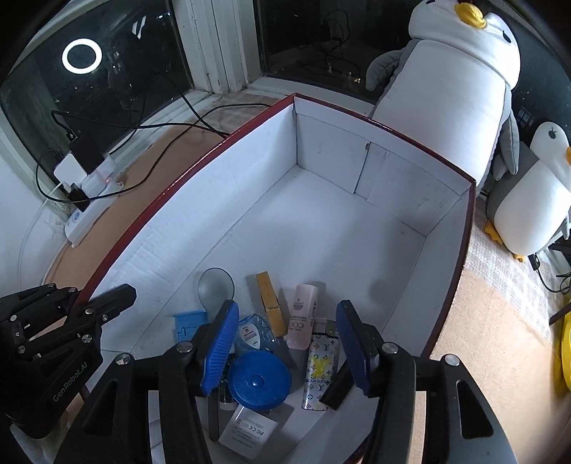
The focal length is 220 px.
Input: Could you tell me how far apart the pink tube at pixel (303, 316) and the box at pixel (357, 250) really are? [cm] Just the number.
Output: 9.0
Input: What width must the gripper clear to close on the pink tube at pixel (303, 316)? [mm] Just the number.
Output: 20
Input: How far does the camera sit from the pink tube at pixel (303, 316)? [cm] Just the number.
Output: 17.3
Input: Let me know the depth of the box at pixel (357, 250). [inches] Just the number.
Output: 8.5
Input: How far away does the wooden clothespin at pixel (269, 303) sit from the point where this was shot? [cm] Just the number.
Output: 18.5
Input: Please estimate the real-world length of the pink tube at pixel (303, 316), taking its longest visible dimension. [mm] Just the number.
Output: 56
